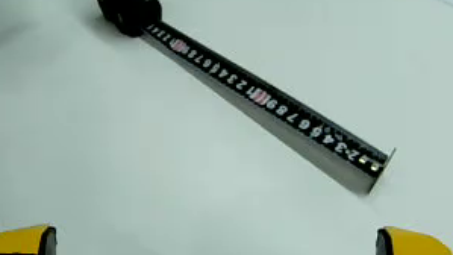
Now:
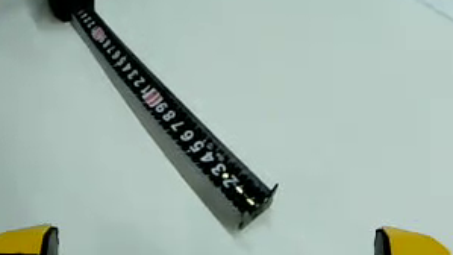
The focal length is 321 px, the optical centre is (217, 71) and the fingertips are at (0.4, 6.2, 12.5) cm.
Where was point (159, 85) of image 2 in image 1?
[264, 85]
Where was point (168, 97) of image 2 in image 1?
[277, 94]
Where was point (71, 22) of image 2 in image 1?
[143, 36]
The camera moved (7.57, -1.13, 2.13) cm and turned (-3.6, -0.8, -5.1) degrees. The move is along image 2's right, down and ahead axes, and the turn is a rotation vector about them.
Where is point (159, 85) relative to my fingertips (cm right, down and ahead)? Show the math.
In image 1: (264, 85)
Lens distortion: small
Without the rotation = (264, 85) rotated by (3.6, 0.8, 5.1) degrees = (268, 69)
Disparity in x = 268 - 159 = 109 px
Pixels from centre = 268 - 217 = 51 px
Depth = (focal length * move right - pixels from centre * move ahead) / disparity = (321 * 7.57 - 51 * 2.13) / 109 = (2429.97 - 108.63) / 109 = 2321.34 / 109 = 21.3 cm
Right of the camera = (x - centre x) * depth / focal length = (159 - 217) * 21.3 / 321 = -3.8 cm
Down from the camera = (y - centre y) * depth / focal length = (85 - 71) * 21.3 / 321 = 0.9 cm
Offset = (right, down, depth) - fingertips = (-3.8, 0.9, 21.3) - (0.4, 6.2, 12.5) = (-4.2, -5.3, 8.8) cm
If I closed now, would that point be between the fingertips? no
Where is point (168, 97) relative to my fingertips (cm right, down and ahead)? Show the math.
In image 1: (277, 94)
Lens distortion: small
Without the rotation = (277, 94) rotated by (3.6, 0.8, 5.1) degrees = (280, 79)
Disparity in x = 280 - 168 = 112 px
Pixels from centre = 280 - 217 = 63 px
Depth = (focal length * move right - pixels from centre * move ahead) / disparity = (321 * 7.57 - 63 * 2.13) / 112 = (2429.97 - 134.19) / 112 = 2295.78 / 112 = 20.5 cm
Right of the camera = (x - centre x) * depth / focal length = (168 - 217) * 20.5 / 321 = -3.1 cm
Down from the camera = (y - centre y) * depth / focal length = (97 - 71) * 20.5 / 321 = 1.7 cm
Offset = (right, down, depth) - fingertips = (-3.1, 1.7, 20.5) - (0.4, 6.2, 12.5) = (-3.5, -4.5, 8.0) cm
If I closed now, would that point be between the fingertips? no
